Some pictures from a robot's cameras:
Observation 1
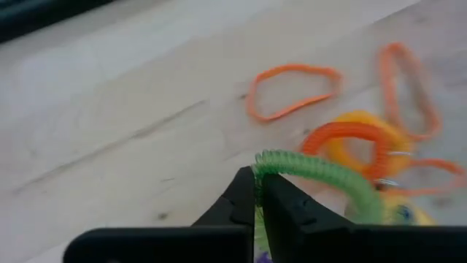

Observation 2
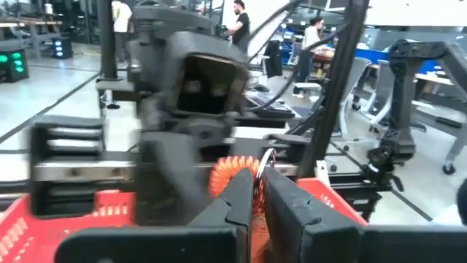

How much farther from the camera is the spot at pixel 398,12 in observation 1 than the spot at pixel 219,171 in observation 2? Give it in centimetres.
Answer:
8.6 cm
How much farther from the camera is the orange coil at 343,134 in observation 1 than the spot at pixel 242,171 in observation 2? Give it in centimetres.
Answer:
5.3 cm
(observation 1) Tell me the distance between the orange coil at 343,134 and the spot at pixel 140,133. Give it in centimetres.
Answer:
13.9 cm
